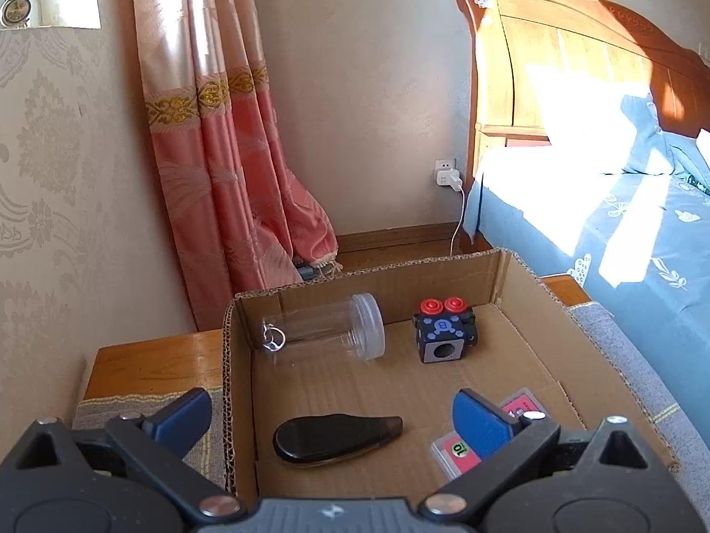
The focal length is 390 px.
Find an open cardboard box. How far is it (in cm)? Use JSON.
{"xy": [528, 274], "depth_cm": 29.8}
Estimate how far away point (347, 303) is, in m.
0.295
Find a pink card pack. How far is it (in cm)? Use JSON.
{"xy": [456, 453], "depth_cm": 22.5}
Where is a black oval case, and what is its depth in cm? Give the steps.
Location: (334, 438)
Edge pixels: (272, 444), (402, 433)
Size in pixels = sqrt((402 - 272)^2 + (444 - 433)^2) = 130 px
True size ≈ 8.7 cm
Distance = focal length * true size / size in pixels = 390 * 8.7 / 130 = 26.1 cm
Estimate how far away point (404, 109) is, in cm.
118.7
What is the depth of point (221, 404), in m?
0.300
